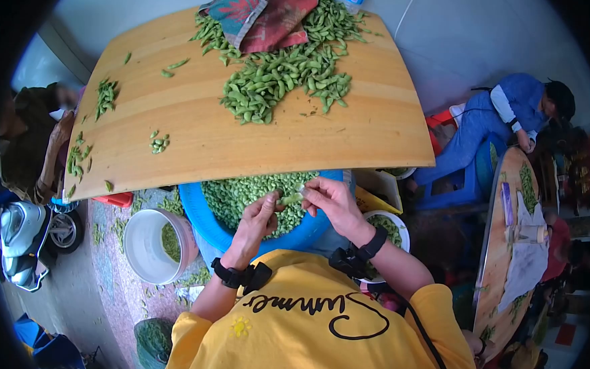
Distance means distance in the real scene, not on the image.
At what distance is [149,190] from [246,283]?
1008 millimetres

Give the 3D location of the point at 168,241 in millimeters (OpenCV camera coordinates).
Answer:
(-688, 291, 929)

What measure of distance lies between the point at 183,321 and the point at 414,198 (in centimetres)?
135.6

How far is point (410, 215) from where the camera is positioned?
3.882 ft

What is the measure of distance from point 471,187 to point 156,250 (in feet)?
5.535

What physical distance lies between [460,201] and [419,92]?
712 millimetres

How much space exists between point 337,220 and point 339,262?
71mm

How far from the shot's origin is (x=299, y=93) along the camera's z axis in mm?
401

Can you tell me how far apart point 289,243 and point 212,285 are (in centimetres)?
24.0

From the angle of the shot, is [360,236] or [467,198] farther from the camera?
[467,198]

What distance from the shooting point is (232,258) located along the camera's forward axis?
306mm

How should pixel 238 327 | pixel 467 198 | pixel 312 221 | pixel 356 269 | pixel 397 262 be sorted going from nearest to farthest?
pixel 238 327, pixel 397 262, pixel 356 269, pixel 312 221, pixel 467 198

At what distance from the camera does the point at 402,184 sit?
1.198 meters

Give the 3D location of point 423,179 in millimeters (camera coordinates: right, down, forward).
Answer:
(769, -45, 1067)

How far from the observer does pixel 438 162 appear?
94.2 centimetres

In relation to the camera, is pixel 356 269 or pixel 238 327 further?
pixel 356 269

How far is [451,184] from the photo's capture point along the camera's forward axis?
1.301 meters

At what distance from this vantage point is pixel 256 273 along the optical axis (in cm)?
34.2

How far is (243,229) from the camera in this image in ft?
1.047

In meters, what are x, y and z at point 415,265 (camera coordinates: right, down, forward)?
(0.200, 0.132, 0.281)

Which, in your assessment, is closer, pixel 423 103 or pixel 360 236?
pixel 360 236

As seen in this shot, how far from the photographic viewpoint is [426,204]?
113.5 centimetres

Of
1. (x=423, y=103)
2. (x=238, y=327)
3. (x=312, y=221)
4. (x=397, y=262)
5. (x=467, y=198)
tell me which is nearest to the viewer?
(x=238, y=327)
